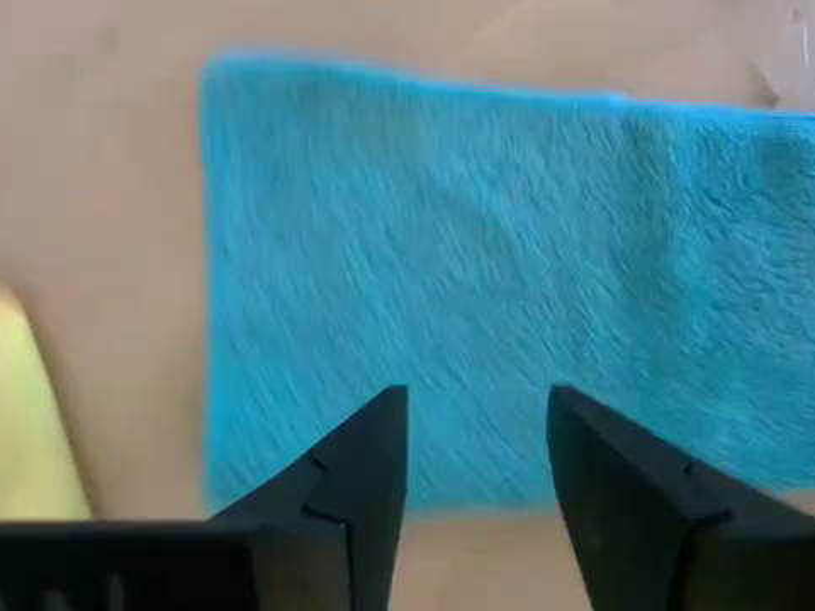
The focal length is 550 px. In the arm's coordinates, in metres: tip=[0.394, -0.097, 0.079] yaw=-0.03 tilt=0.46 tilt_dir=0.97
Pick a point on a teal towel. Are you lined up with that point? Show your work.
Teal towel: at (557, 270)
Going straight down, the gripper lands at: (392, 374)
Offset right in the picture ≈ 0.059 m
Offset up in the picture ≈ 0.037 m
Picture right, in the arm's axes = (cos(yaw), sin(yaw)) = (cos(-0.03), sin(-0.03)) = (1.000, -0.030)
Picture up, in the arm's axes = (-sin(yaw), cos(yaw)) = (0.030, 1.000)
Move = offset right × picture right + offset up × picture up = 0.059 × (1.000, -0.030) + 0.037 × (0.030, 1.000) = (0.060, 0.035) m
Goal = tip + move = (0.394, -0.097) + (0.060, 0.035) = (0.454, -0.062) m
Length of the move = √(0.060² + 0.035²) = 0.069 m
Lined up (within 0.02 m)? 0.069 ≥ 0.02, so no
